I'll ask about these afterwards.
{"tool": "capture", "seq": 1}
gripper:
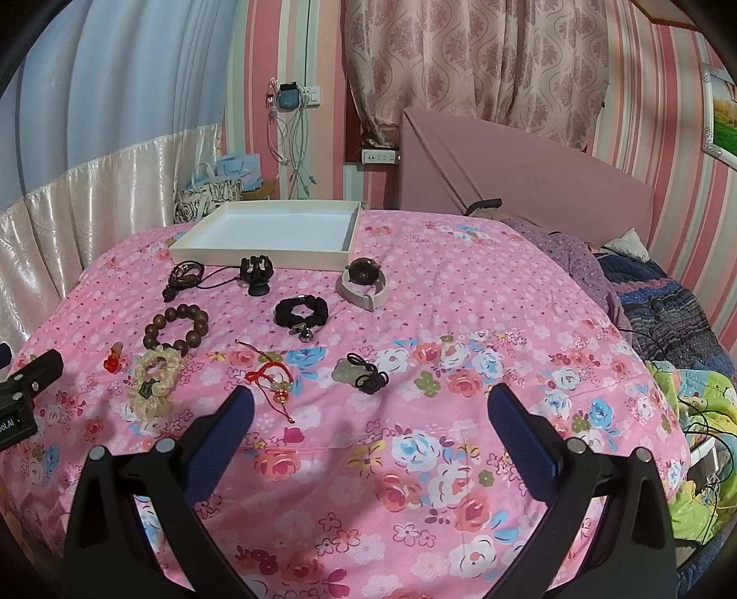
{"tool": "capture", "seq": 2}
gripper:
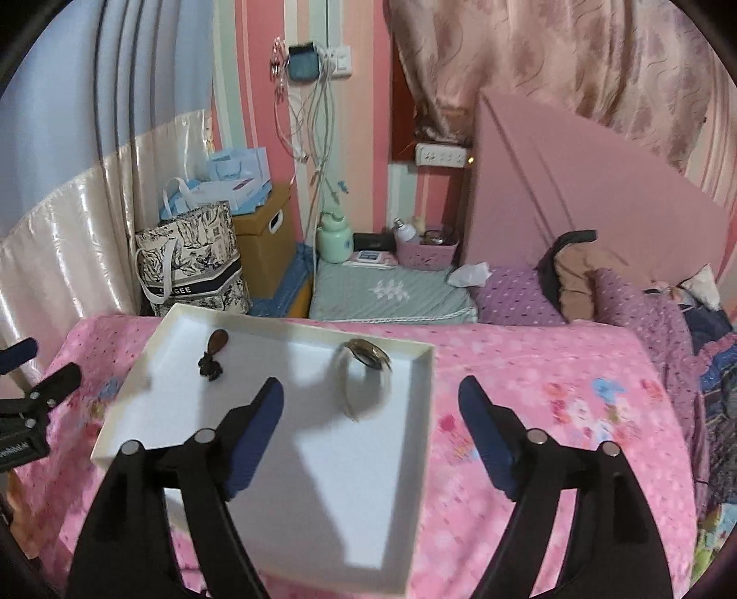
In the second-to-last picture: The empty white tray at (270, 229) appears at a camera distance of 543 millimeters.
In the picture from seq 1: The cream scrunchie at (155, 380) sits 223 millimeters from the camera.
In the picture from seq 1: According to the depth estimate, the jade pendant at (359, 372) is 273 millimeters from the camera.
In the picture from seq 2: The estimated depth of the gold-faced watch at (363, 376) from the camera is 286 millimeters.
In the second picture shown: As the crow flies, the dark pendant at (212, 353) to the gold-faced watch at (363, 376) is 177 millimeters.
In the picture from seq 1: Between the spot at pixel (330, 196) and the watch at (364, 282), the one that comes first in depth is the watch at (364, 282).
